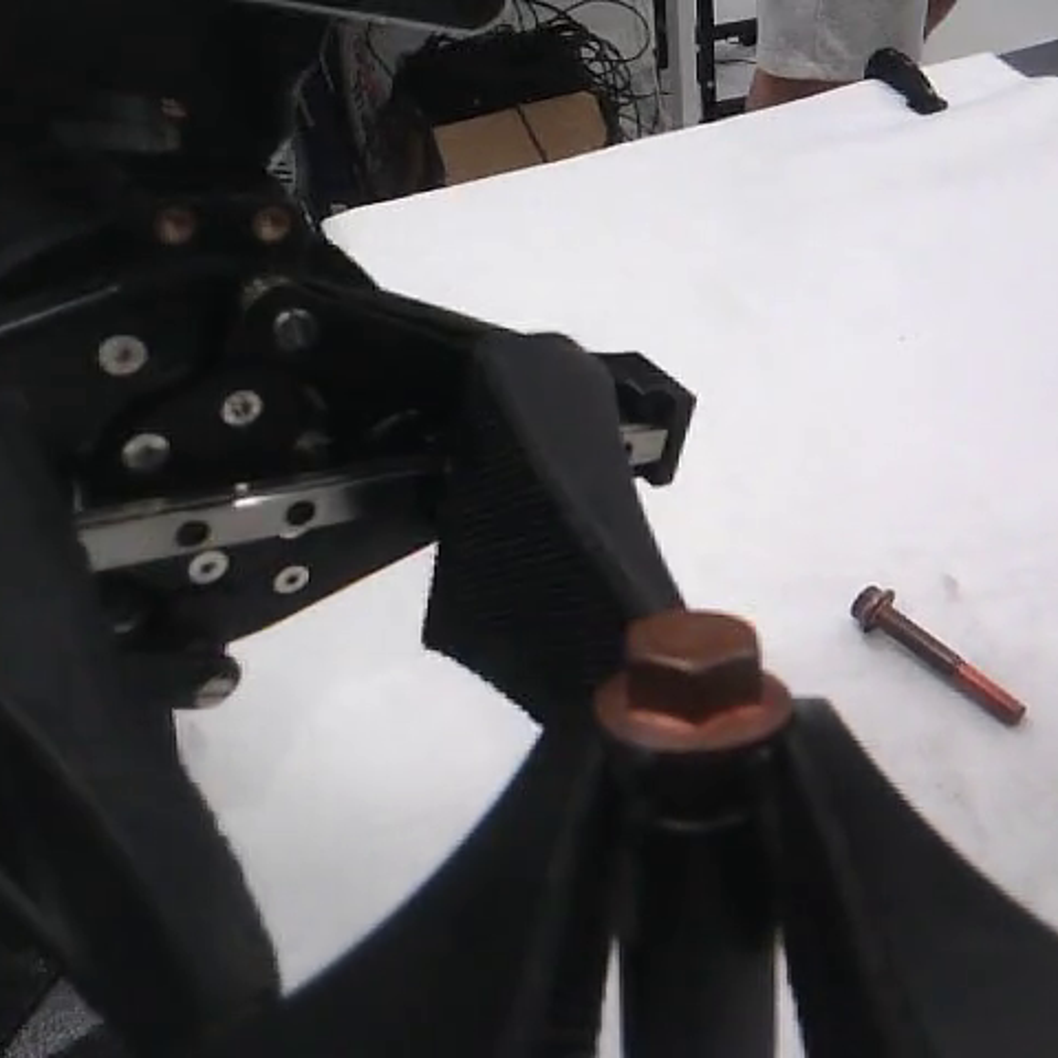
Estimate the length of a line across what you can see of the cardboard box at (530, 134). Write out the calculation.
True size ≈ 29.7 cm
Endpoints: (441, 156), (602, 117)
Size in pixels = √((602 − 441)² + (156 − 117)²) = 166 px
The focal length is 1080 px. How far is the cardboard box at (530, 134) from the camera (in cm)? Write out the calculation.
Depth = focal length × true size ÷ size in pixels = 1080 × 29.7 ÷ 166 = 193.2 cm
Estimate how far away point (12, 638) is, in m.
0.11
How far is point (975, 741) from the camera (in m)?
0.40
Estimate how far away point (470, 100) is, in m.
1.97
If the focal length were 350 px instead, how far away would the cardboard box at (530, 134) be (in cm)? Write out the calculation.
Depth = focal length × true size ÷ size in pixels = 350 × 29.7 ÷ 166 = 62.6 cm
